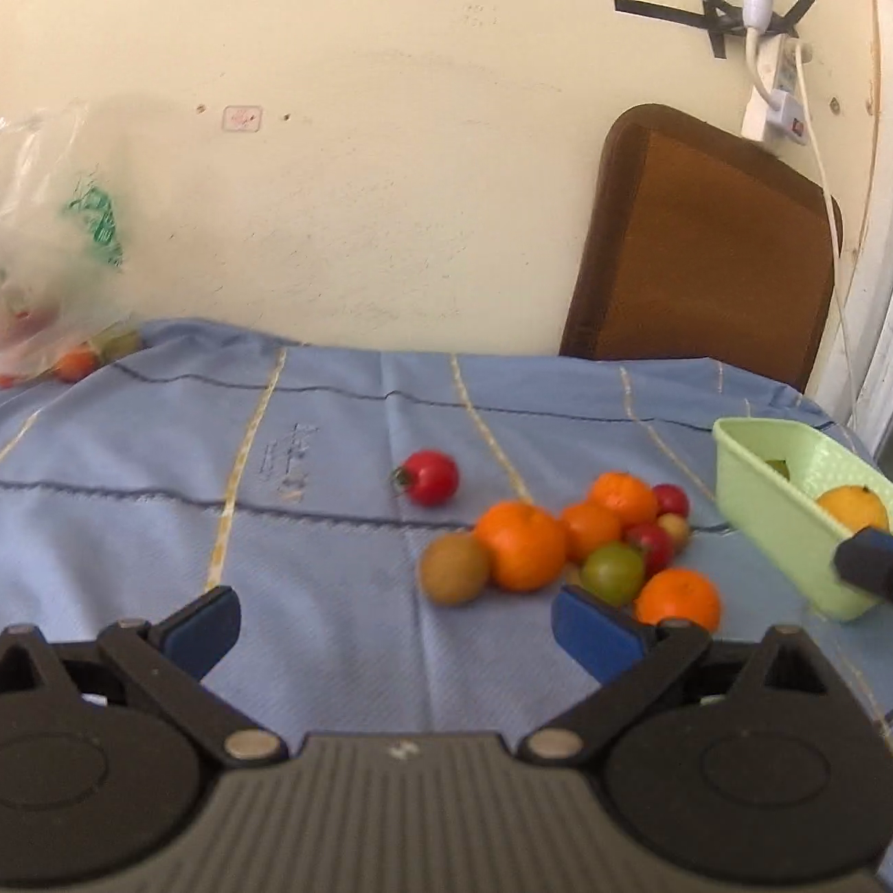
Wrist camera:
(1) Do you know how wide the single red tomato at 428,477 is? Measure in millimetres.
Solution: About 30 mm across.
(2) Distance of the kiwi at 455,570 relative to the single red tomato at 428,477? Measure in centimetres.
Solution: That's roughly 6.8 cm.
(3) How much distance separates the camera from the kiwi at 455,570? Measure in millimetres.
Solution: Roughly 191 mm.
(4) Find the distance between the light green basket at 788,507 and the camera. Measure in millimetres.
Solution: Somewhere near 226 mm.
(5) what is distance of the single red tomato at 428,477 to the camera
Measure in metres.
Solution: Around 0.249 m.
